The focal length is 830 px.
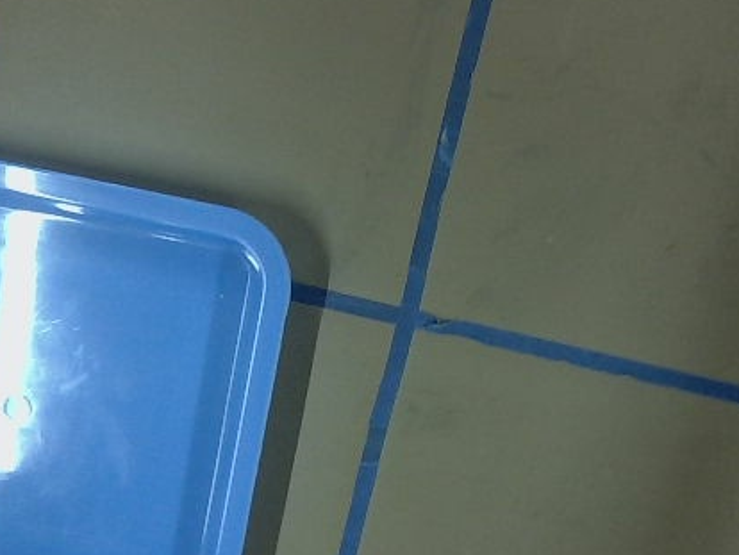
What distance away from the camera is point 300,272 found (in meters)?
0.437

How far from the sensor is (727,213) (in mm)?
424

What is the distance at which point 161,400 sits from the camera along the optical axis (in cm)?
44.9

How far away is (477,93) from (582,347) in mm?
142

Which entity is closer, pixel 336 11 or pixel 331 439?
pixel 336 11

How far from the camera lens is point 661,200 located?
1.393 ft

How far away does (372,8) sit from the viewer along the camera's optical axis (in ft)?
1.371

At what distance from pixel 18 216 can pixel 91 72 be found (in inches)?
3.31

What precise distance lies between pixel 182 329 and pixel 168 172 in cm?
8.2

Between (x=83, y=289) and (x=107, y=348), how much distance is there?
34 mm

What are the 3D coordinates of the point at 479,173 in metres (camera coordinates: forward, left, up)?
(0.427, -0.056, 0.053)

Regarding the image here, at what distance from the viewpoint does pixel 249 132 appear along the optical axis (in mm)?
429

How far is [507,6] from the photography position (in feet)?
1.362

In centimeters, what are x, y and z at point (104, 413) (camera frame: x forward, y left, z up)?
(45.1, 14.4, -7.4)

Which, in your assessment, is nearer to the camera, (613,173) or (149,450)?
(613,173)

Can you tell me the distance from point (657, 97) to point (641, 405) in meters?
0.160

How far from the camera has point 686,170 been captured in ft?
1.385

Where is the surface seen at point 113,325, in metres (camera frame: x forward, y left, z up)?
(0.444, 0.136, -0.026)

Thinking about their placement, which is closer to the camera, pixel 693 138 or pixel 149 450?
pixel 693 138

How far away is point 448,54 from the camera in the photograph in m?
0.419

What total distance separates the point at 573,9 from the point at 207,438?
291mm
